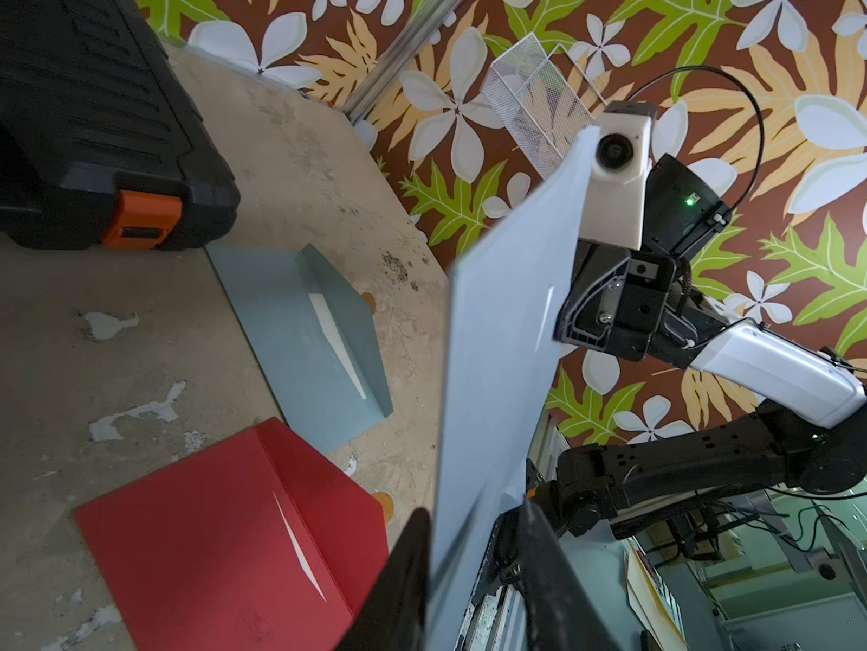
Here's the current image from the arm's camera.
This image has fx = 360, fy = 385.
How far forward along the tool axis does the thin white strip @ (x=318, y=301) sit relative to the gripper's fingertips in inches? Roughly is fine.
approx. 13 in
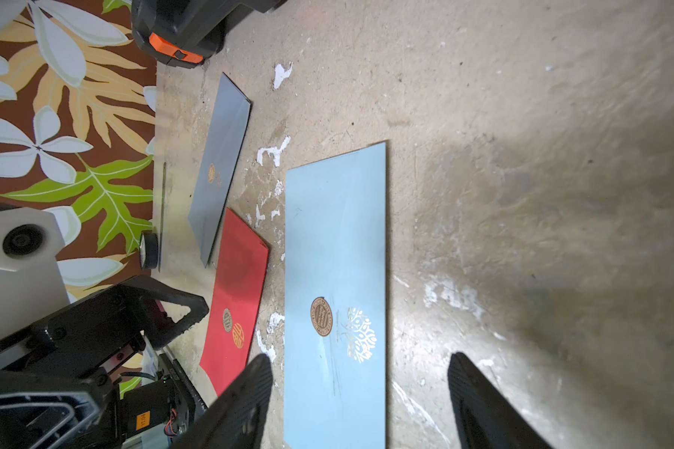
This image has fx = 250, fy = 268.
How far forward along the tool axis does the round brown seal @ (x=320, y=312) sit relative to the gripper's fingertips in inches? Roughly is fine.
approx. 3 in
